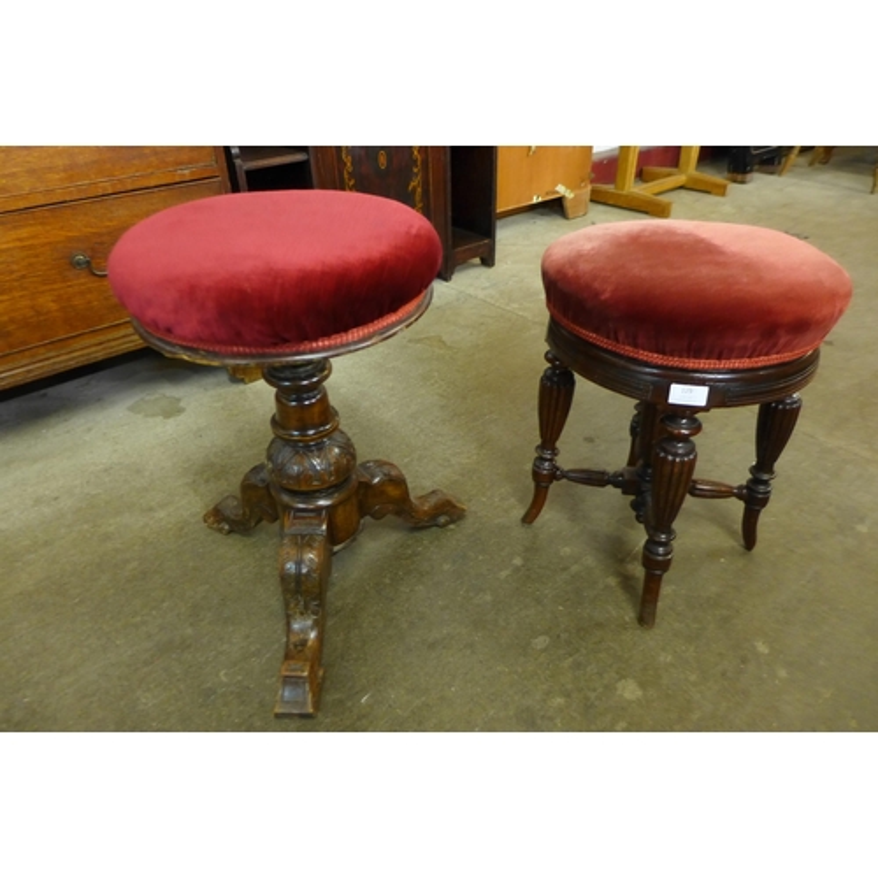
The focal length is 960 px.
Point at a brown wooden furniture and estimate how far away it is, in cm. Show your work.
Location: (288, 332)
Edge pixels: (262, 195), (315, 712)
Size in the image = √((315 - 262)² + (712 - 195)²) = 520 px
Real size ≈ 55.1 cm
Depth = focal length · real size / size in the image = 960 · 55.1 / 520 = 101.7 cm
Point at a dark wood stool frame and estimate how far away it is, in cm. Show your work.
Location: (313, 497)
Edge pixels: (302, 357), (316, 708)
Size in the image = √((316 - 302)² + (708 - 357)²) = 351 px
Real size ≈ 44.5 cm
Depth = focal length · real size / size in the image = 960 · 44.5 / 351 = 121.7 cm
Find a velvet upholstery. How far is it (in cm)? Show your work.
Location: (276, 271)
Edge pixels: (111, 281), (441, 253)
Size in the image = √((441 - 111)² + (281 - 253)²) = 331 px
Real size ≈ 33.7 cm
Depth = focal length · real size / size in the image = 960 · 33.7 / 331 = 97.7 cm
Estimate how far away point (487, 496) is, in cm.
148.8
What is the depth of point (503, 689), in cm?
117.1
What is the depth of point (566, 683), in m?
1.178
